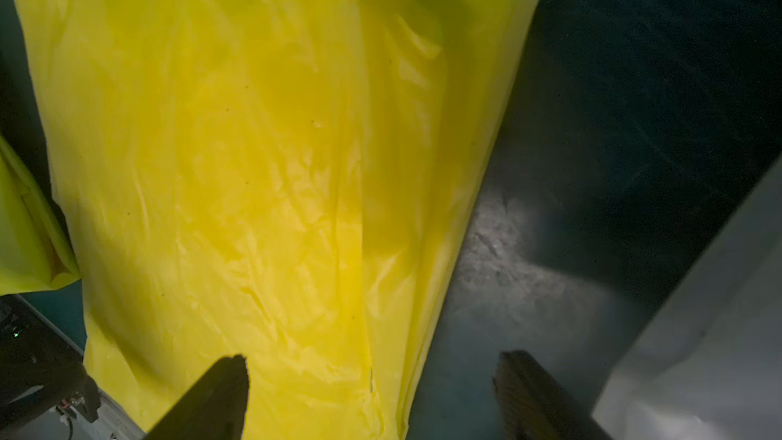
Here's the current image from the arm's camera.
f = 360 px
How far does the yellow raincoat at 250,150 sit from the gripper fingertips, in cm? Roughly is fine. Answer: 8
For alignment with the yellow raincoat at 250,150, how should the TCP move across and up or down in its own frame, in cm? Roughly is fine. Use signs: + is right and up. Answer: (-4, 4)
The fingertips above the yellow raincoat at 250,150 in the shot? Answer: no
